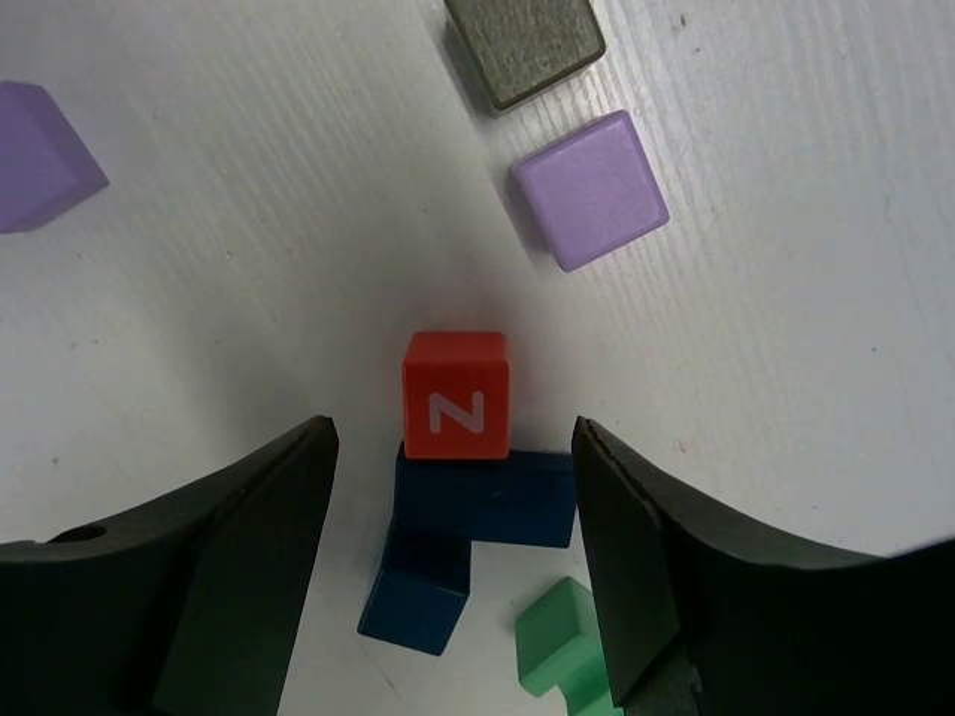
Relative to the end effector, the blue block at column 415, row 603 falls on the left.
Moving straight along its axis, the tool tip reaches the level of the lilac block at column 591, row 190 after 4 centimetres.
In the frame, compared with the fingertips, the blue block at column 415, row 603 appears lower.
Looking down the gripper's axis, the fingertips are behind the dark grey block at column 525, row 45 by 6 centimetres.
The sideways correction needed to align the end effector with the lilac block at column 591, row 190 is 3 centimetres to the right.
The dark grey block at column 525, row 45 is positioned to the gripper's right.
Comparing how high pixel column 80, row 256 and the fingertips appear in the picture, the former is higher.
